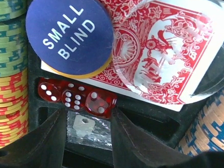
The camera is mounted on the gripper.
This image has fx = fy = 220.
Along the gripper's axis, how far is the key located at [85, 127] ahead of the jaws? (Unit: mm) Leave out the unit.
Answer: 12
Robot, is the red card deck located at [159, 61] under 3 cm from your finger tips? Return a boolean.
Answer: False
